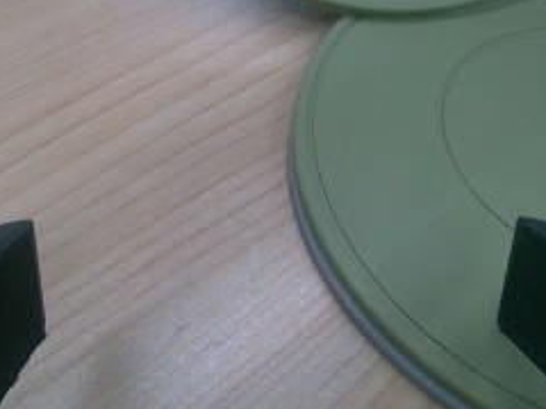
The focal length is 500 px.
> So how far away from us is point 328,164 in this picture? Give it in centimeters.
13.1 cm.
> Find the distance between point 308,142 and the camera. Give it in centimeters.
13.6 cm.
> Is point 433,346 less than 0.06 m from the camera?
No.
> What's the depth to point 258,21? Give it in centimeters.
17.4 cm.
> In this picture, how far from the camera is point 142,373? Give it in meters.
0.112 m.
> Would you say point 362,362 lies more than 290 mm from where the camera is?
No.
